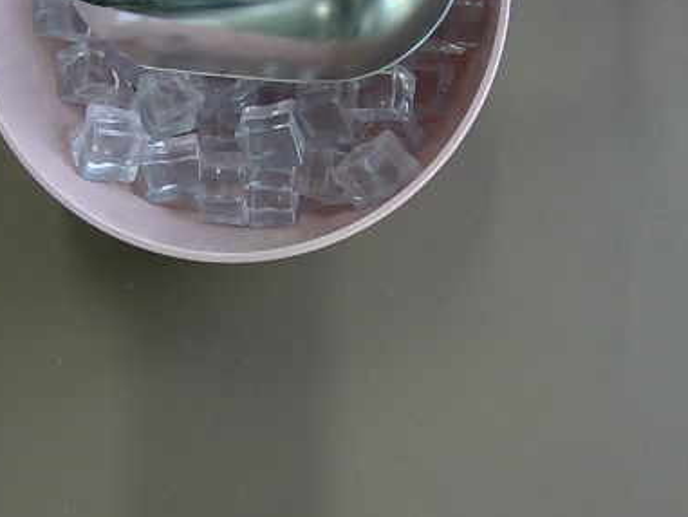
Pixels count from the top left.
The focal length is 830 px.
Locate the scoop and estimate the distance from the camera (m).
<237, 42>, 0.312 m
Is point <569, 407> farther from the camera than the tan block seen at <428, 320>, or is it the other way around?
This photo doesn't show any tan block.
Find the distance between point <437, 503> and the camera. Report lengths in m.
The camera is separated from point <437, 503> by 0.391 m.
